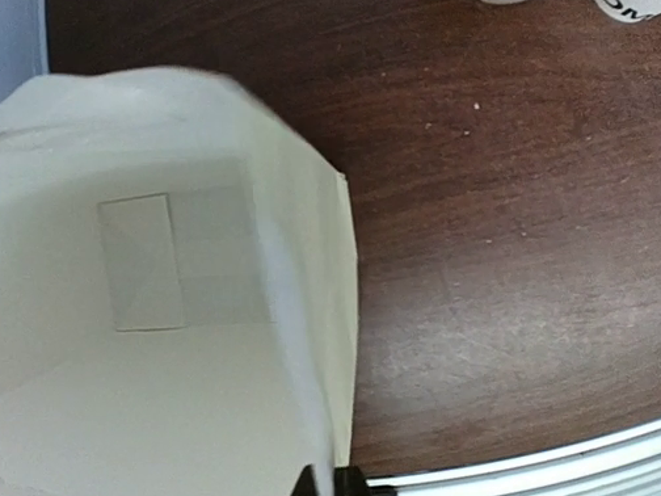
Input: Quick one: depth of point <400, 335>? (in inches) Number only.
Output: 13.1
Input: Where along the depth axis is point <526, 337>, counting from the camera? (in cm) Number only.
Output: 31.5
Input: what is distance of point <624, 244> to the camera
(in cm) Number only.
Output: 29.1
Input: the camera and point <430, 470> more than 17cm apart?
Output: Yes
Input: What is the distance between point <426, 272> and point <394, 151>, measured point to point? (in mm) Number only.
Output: 92
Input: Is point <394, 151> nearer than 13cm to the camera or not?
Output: No
